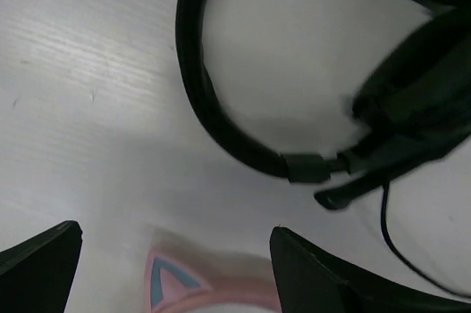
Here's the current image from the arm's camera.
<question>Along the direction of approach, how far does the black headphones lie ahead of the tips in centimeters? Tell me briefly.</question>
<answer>6.5 cm in the pointing direction.</answer>
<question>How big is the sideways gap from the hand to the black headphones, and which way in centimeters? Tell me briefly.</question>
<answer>Probably 12.0 cm to the right.</answer>
